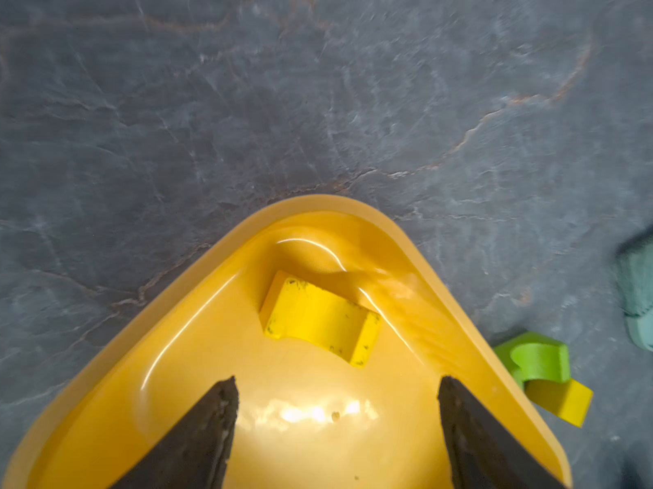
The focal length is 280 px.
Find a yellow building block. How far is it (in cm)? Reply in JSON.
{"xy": [565, 399], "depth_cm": 20.6}
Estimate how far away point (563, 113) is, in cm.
23.4
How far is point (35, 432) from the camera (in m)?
0.079
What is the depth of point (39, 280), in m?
0.129
